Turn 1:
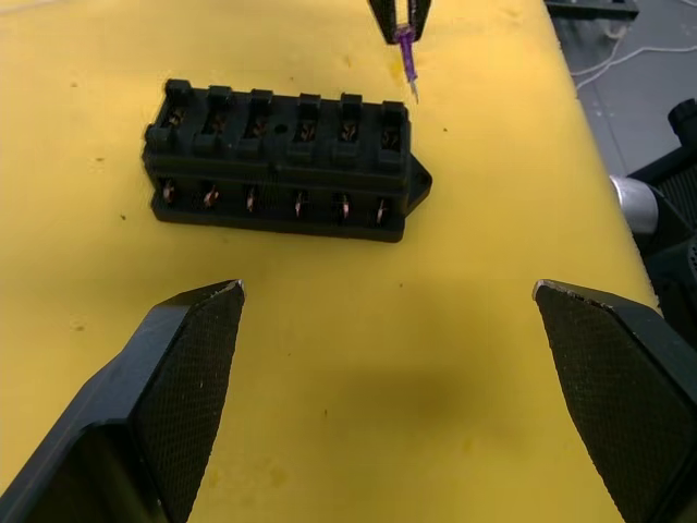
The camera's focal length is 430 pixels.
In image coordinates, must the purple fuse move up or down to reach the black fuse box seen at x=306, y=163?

Down.

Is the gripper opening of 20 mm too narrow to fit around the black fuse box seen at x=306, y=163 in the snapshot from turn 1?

Yes.

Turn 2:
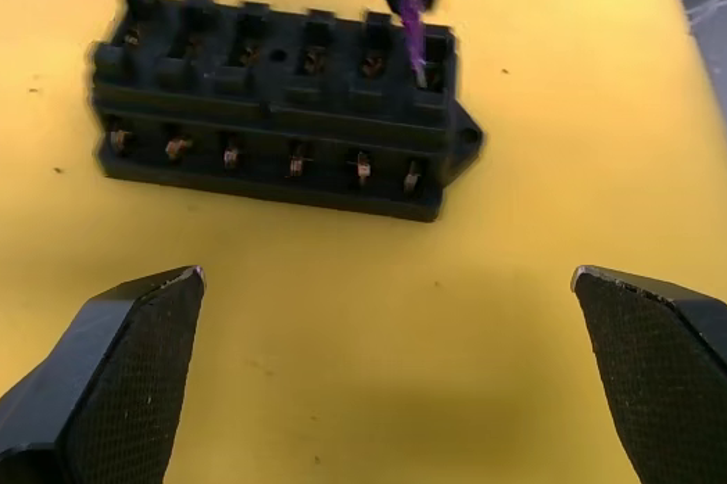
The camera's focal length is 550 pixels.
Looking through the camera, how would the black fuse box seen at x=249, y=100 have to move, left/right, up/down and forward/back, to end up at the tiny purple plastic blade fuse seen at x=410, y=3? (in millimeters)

Right: 36 mm, up: 21 mm, back: 3 mm.

